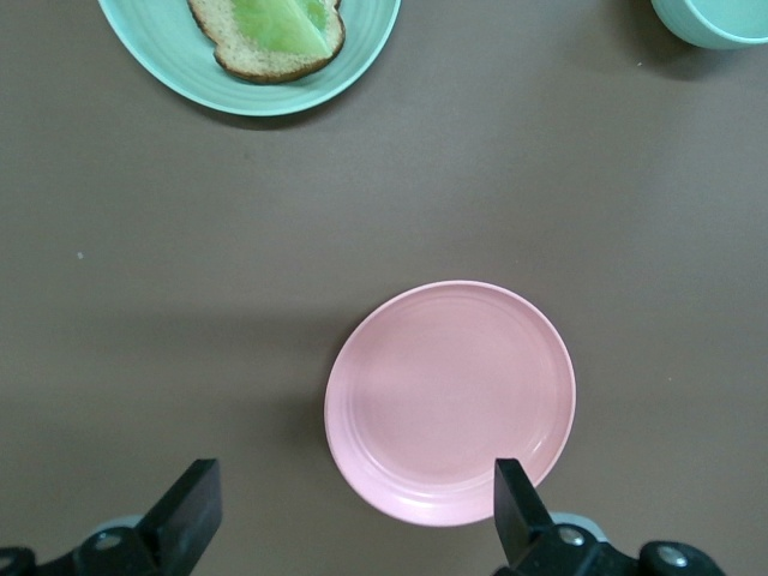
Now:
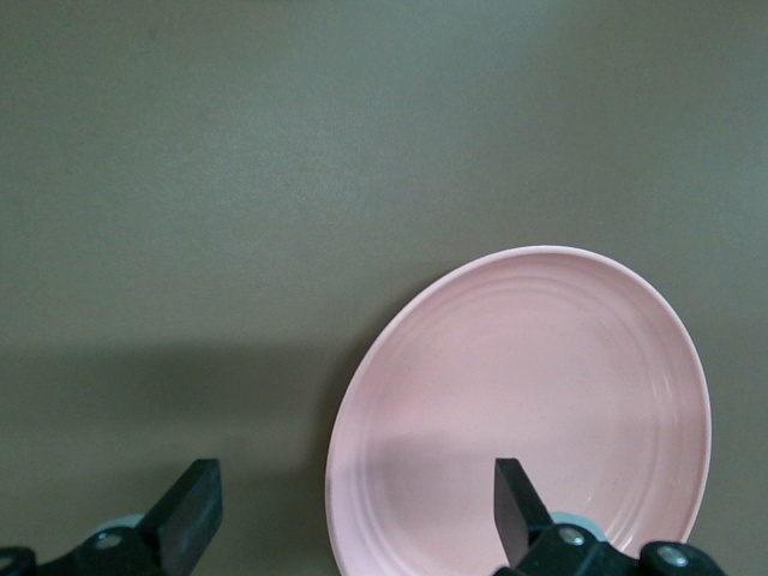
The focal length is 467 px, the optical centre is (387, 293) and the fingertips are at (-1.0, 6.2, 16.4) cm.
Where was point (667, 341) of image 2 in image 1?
[550, 344]
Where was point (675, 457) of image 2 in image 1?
[552, 417]
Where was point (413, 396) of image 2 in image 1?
[382, 362]
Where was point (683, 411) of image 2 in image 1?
[559, 389]
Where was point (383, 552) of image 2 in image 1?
[363, 453]
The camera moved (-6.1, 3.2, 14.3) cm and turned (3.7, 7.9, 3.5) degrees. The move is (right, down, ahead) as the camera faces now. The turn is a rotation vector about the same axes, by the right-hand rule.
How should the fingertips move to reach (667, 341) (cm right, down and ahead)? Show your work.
Match in image 1: (550, 344)
Lens distortion: small
With the camera's turn undone = (550, 344) rotated by (-3.7, -7.9, -3.5) degrees = (485, 364)
Disparity in x = 485 - 667 = -182 px
Pixels from centre = 485 - 387 = 98 px
Depth = (focal length * move right - pixels from centre * move ahead) / disparity = (467 * (-6.1) - 98 * 14.3) / (-182) = (-2848.7 - 1401.4) / (-182) = -4250.1 / (-182) = 23.4 cm
Right of the camera ≈ 14.2 cm
Down from the camera ≈ 2.4 cm
From the fingertips = (right, down, depth) - fingertips = (14.2, 2.4, 23.4) - (-1.0, 6.2, 16.4) = (15.2, -3.8, 7.0) cm
Between the fingers? no
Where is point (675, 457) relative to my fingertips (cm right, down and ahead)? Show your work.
Match in image 1: (552, 417)
Lens distortion: small
With the camera's turn undone = (552, 417) rotated by (-3.7, -7.9, -3.5) degrees = (493, 436)
Disparity in x = 493 - 675 = -182 px
Pixels from centre = 493 - 387 = 106 px
Depth = (focal length * move right - pixels from centre * move ahead) / disparity = (467 * (-6.1) - 106 * 14.3) / (-182) = (-2848.7 - 1515.8) / (-182) = -4364.5 / (-182) = 24.0 cm
Right of the camera ≈ 15.0 cm
Down from the camera ≈ 8.6 cm
From the fingertips = (right, down, depth) - fingertips = (15.0, 8.6, 24.0) - (-1.0, 6.2, 16.4) = (16.0, 2.4, 7.6) cm
Between the fingers? no
